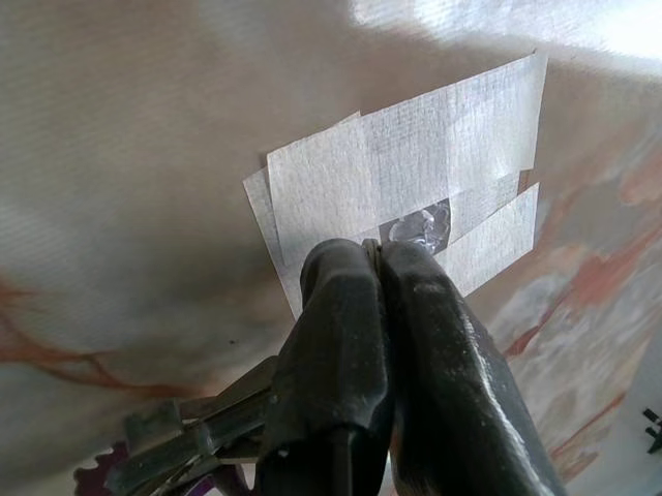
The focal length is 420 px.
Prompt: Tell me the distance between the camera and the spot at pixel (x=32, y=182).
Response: About 8.1 centimeters.

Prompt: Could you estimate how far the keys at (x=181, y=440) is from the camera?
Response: Estimated at 10.8 centimeters.

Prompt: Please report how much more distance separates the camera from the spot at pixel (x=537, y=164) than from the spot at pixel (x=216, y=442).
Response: Around 5.0 centimeters, I think.

